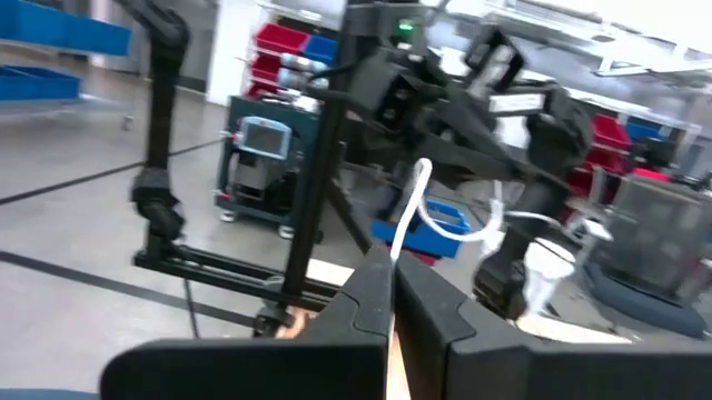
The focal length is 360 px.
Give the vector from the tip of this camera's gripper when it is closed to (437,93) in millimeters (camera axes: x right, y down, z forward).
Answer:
(55, -108, 188)

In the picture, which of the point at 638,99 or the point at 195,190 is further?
the point at 638,99

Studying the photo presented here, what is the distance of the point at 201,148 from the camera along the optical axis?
13.464ft

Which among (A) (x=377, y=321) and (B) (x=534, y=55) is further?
(B) (x=534, y=55)

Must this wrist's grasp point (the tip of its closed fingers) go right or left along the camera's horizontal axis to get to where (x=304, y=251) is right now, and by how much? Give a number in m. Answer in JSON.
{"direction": "left", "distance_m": 0.098}

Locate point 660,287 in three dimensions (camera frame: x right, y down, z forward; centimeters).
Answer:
(173.0, 48.8, 204.0)

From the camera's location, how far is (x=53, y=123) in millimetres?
3603

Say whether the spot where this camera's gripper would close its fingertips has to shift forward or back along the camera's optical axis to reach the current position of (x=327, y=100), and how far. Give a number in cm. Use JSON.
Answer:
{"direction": "forward", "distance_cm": 41.1}

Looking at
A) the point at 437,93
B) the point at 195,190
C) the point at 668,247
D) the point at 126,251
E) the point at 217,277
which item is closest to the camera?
the point at 437,93

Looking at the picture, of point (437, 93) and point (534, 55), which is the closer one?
point (437, 93)

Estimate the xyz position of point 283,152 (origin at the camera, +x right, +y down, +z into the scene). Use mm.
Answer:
(-481, -318, 2323)

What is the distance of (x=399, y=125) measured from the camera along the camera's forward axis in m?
0.31

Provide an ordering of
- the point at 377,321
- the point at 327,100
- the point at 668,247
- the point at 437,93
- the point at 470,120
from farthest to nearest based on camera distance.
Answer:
1. the point at 668,247
2. the point at 327,100
3. the point at 437,93
4. the point at 470,120
5. the point at 377,321

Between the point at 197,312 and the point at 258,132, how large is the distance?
1149 millimetres

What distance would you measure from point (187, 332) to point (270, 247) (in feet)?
2.99

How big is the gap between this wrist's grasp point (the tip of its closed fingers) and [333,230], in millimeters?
2704

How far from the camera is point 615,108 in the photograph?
4475 millimetres

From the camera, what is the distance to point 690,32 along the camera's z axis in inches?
153.63

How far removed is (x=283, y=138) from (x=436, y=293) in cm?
230.2

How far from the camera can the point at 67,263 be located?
1706mm

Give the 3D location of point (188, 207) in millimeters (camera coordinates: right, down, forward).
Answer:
(-1217, 37, 2582)

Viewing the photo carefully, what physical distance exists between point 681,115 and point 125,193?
601.9cm

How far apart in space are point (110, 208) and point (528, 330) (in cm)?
252.1

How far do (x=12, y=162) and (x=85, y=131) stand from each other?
1.17m

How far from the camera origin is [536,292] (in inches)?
67.20

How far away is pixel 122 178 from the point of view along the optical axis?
2.79 m

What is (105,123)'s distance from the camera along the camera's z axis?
403.3 centimetres
